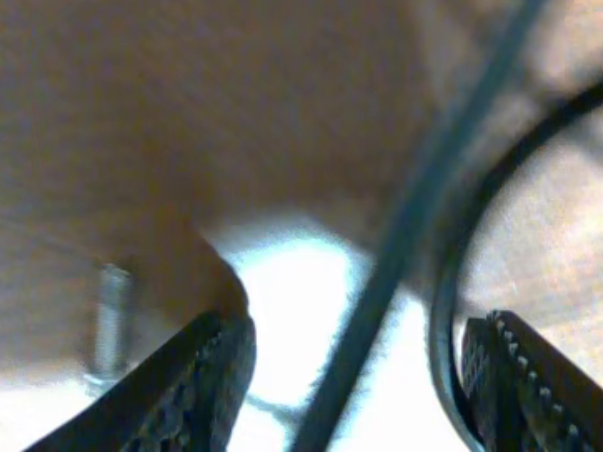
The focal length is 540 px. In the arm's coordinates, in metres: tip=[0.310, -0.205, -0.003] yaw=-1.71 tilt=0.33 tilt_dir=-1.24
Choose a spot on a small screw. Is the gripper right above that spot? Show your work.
Small screw: at (120, 292)
Where the gripper would land: (340, 321)
Gap right in the image: about -0.036 m
Gap up in the image: about 0.012 m
Image right, in the arm's axes = (cos(yaw), sin(yaw)) = (cos(-1.71), sin(-1.71)) = (-0.139, -0.990)
Image up, in the arm's axes = (-sin(yaw), cos(yaw)) = (0.990, -0.139)
Move = gap right * image right + gap up * image up = -0.036 * (-0.139, -0.990) + 0.012 * (0.990, -0.139) = (0.017, 0.034) m
New position = tip + move = (0.310, -0.205) + (0.017, 0.034) = (0.327, -0.171) m
Distance to move = sqrt(0.017^2 + 0.034^2) = 0.038 m
Lined up (within 0.02 m)? 0.038 >= 0.02, so no
